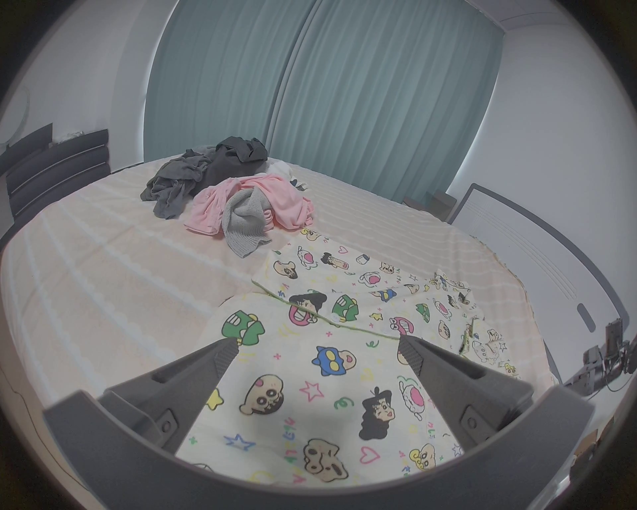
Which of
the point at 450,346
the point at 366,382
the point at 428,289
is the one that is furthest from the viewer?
the point at 428,289

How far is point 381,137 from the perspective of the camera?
1.21 metres

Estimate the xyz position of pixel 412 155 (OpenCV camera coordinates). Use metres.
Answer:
(0.826, -0.869, 1.257)

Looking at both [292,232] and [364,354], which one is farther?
[292,232]

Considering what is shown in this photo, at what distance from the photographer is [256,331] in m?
0.19

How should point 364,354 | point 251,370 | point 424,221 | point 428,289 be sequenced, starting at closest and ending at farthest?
point 251,370, point 364,354, point 428,289, point 424,221

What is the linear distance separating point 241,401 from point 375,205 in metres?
0.98

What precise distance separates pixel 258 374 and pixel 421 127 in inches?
70.48

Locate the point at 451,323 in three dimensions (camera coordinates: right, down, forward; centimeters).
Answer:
(30.4, 15.5, 31.3)

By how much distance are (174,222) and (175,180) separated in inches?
4.74

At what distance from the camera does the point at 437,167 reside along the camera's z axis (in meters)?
1.31

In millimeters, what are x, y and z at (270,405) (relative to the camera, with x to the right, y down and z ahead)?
(-47, 150, 134)

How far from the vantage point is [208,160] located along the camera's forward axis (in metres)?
0.37

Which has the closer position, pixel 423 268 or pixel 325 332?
pixel 325 332

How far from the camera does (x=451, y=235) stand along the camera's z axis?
0.77 meters

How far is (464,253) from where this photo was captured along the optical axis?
645 mm

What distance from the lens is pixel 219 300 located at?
21.4 cm

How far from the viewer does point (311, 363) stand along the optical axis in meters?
0.18

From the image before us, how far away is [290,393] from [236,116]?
1805 mm

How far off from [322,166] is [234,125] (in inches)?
34.81

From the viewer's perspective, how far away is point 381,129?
3.834 ft

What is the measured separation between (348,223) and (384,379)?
0.46m

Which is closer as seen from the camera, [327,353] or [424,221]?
[327,353]
